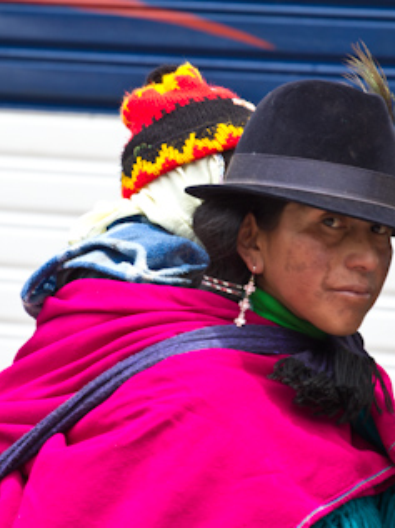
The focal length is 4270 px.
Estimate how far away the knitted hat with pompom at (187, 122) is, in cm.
476.7
